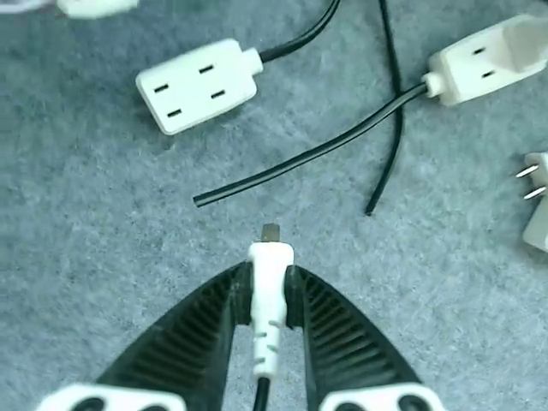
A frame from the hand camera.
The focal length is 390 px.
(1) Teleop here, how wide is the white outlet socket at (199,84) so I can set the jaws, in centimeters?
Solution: Around 3.0 cm across.
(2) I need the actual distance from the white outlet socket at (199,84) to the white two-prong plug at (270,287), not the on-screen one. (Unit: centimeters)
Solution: ~9.7 cm
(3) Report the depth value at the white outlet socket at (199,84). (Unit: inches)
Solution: That's 6.6 in.
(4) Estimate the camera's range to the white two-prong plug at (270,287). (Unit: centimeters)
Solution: The depth is 12.1 cm.
